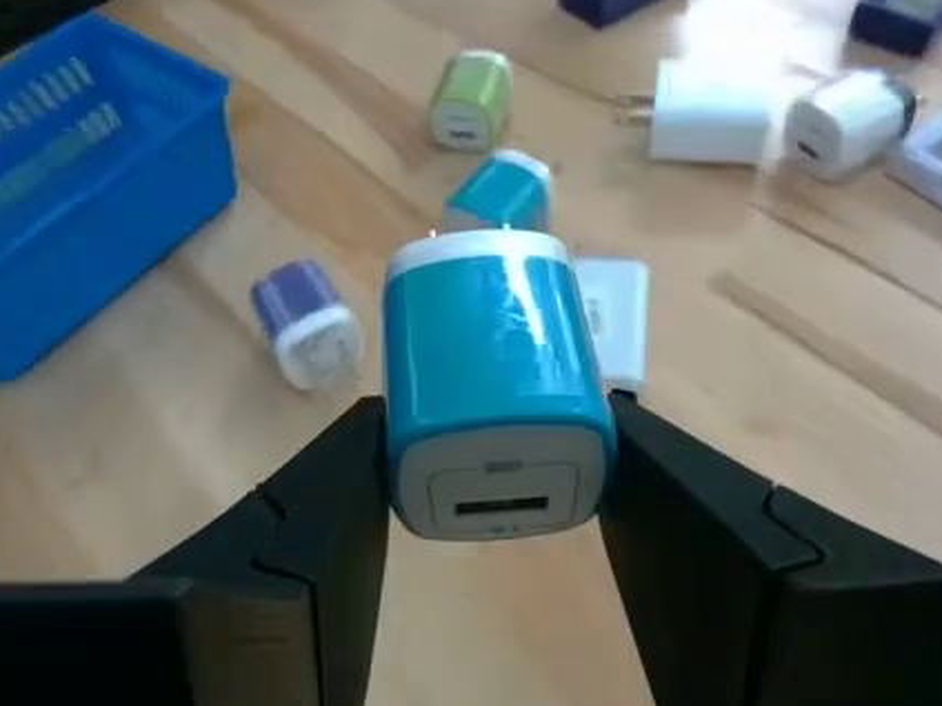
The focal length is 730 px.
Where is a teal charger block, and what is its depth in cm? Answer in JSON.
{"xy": [498, 407], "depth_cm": 8.7}
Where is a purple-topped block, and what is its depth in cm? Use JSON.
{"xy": [292, 294], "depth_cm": 25.2}
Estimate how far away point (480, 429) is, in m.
0.087
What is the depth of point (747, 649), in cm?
6.3
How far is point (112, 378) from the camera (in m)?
0.279
